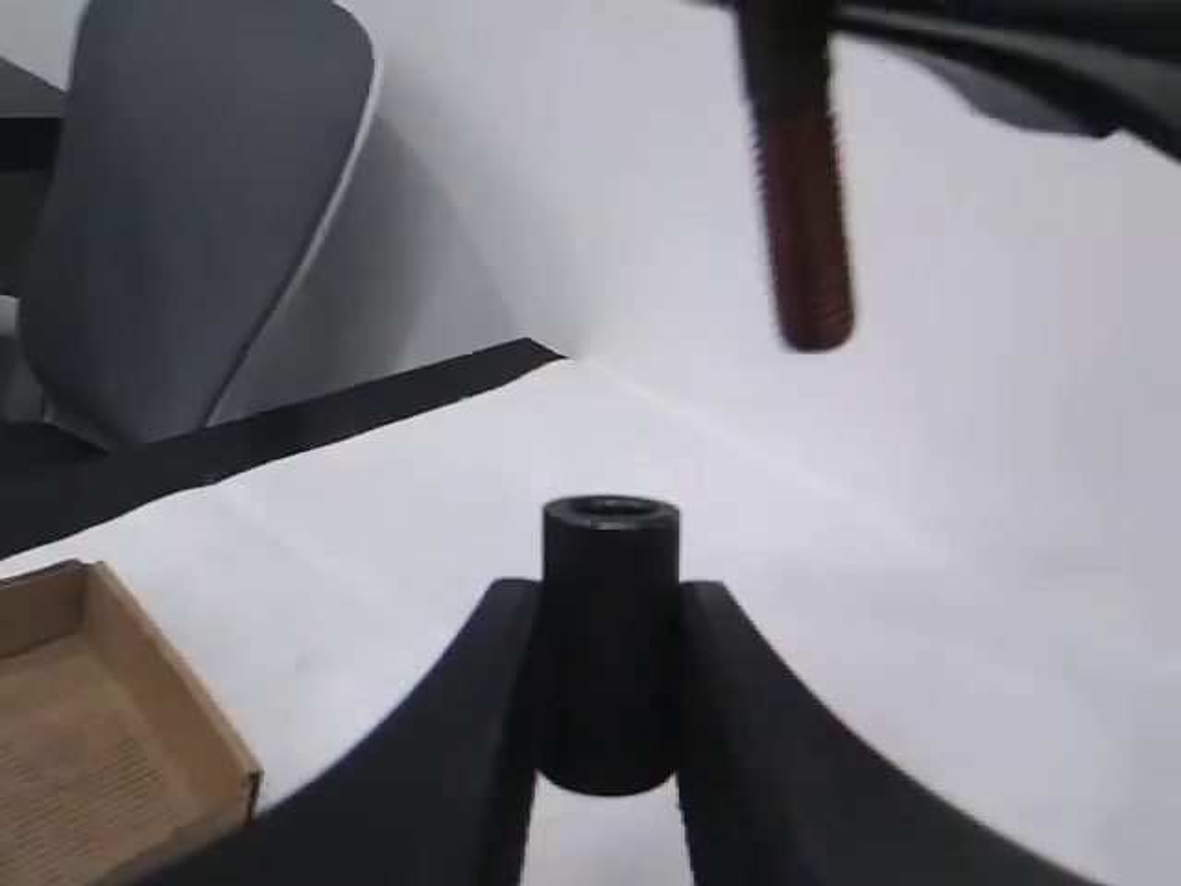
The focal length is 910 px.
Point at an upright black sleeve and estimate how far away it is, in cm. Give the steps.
Pixel: (611, 554)
Edge pixels: (603, 795), (613, 496)
Size in pixels = sqrt((613 - 603)**2 + (795 - 496)**2) = 299 px
True size ~ 3.5 cm
Distance = focal length * true size / size in pixels = 910 * 3.5 / 299 = 10.7 cm
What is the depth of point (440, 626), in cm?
50.4
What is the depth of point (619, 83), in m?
0.753
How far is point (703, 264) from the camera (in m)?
0.758
